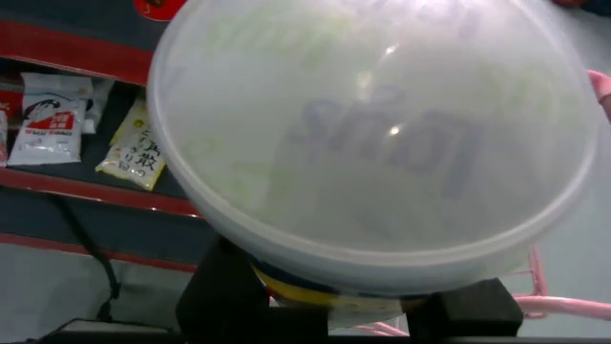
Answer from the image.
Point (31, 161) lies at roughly 26.5 in from the camera.
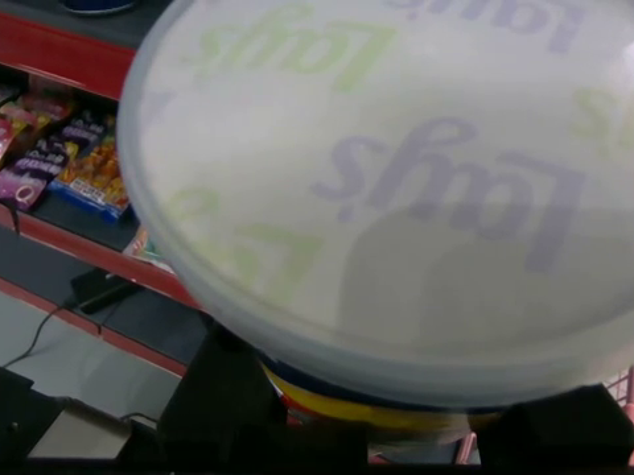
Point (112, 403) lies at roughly 42.4 in from the camera.
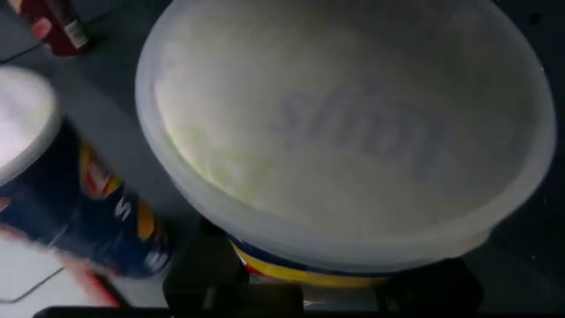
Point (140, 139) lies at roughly 14.6 in from the camera.
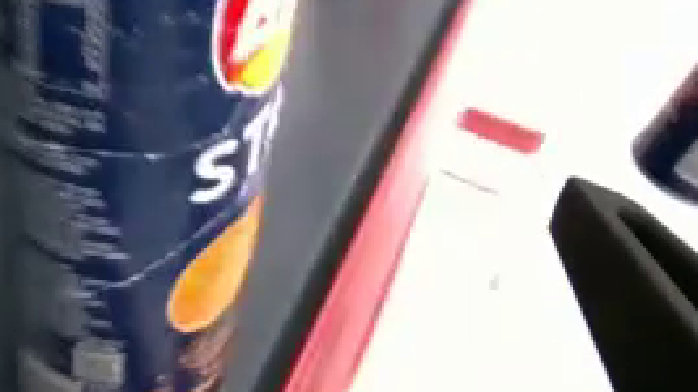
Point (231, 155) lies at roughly 7.5 in from the camera.
